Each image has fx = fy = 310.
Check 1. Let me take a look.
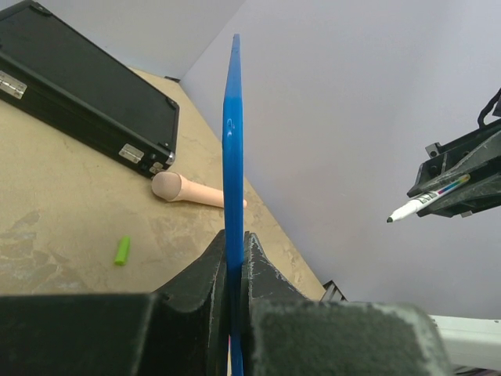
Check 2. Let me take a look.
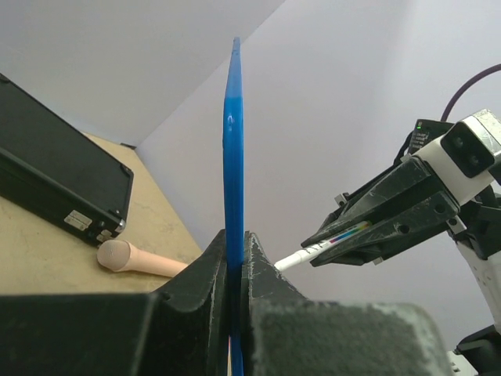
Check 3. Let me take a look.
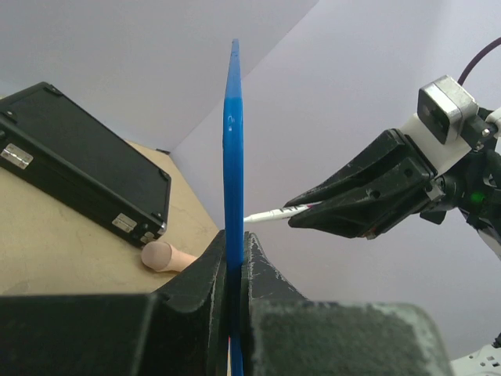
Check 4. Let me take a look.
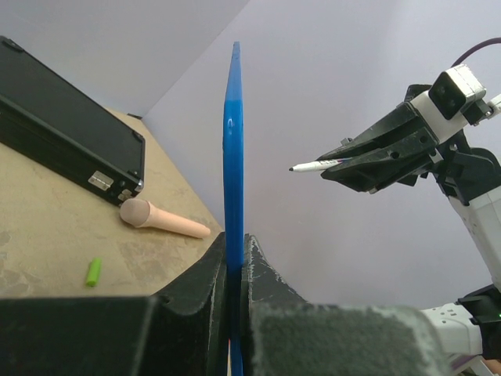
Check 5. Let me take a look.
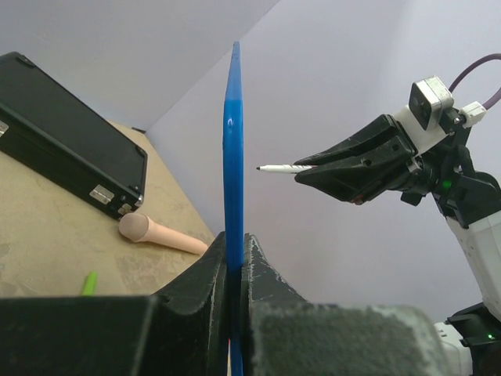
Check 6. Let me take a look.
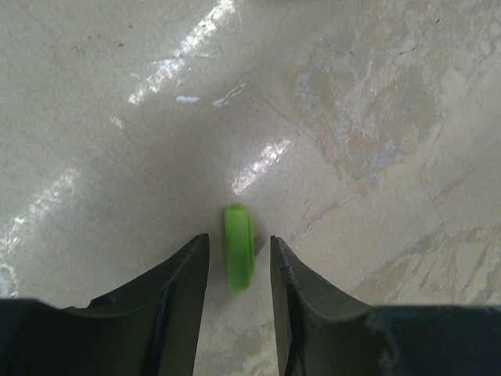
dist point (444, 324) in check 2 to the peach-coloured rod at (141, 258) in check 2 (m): 0.64
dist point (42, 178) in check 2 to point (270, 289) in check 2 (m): 0.45
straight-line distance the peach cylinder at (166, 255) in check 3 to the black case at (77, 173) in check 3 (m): 0.18
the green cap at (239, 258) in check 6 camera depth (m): 0.15
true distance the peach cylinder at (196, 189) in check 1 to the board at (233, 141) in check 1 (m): 0.46
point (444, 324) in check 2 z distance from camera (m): 0.65
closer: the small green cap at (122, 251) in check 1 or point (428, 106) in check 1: small green cap at (122, 251) in check 1
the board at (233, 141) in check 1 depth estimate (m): 0.09
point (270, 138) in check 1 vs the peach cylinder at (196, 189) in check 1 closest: peach cylinder at (196, 189) in check 1
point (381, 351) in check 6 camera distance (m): 0.03
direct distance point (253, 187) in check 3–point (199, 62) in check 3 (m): 0.36
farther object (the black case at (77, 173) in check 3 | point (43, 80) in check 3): point (43, 80) in check 3
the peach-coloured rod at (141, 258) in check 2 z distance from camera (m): 0.50
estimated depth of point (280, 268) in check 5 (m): 0.83
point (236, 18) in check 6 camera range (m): 0.13
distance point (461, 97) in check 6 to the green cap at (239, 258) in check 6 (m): 0.16
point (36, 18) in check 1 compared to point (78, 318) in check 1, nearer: point (78, 318) in check 1
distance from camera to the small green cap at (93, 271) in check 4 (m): 0.39
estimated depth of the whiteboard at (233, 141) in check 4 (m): 0.09
